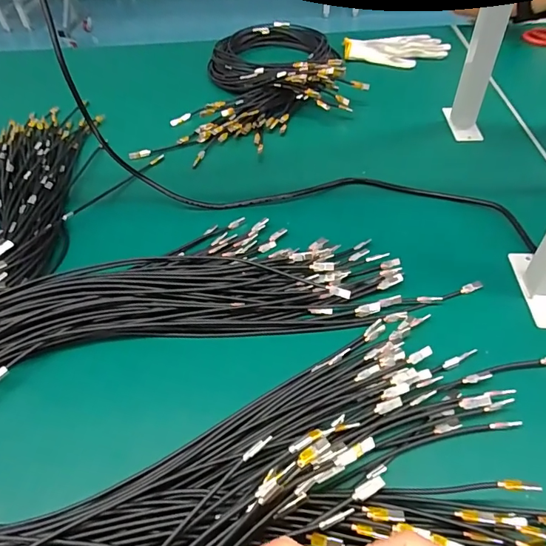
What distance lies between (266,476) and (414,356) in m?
0.167

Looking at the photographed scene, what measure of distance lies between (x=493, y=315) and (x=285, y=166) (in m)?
0.354

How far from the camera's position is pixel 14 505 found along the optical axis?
0.359 meters

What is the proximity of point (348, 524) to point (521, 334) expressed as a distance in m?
0.247

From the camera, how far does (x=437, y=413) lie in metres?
0.358

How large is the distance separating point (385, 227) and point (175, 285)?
249 mm

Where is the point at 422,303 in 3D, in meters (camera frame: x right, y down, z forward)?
(0.148, 0.031, 0.434)

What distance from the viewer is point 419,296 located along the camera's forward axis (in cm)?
43.9

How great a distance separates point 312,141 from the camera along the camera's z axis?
0.676m

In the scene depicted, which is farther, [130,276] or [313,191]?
[313,191]

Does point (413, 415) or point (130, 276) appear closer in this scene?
point (413, 415)

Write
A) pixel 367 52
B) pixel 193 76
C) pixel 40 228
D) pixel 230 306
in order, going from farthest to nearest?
1. pixel 193 76
2. pixel 367 52
3. pixel 40 228
4. pixel 230 306

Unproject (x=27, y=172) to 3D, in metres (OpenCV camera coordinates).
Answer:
(-0.355, -0.146, 0.630)

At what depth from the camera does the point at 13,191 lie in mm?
597

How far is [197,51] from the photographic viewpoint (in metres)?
0.953

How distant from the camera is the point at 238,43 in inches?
36.24

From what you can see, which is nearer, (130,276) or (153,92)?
(130,276)

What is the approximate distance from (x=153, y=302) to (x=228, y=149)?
31.9cm

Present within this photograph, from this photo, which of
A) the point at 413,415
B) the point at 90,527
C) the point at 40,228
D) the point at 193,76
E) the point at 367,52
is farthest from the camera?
the point at 193,76

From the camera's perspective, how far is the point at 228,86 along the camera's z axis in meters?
0.809

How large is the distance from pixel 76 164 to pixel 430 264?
53.7 cm

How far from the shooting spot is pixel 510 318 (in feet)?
1.395

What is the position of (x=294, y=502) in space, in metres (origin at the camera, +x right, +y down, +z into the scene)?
(0.014, 0.153, 0.291)
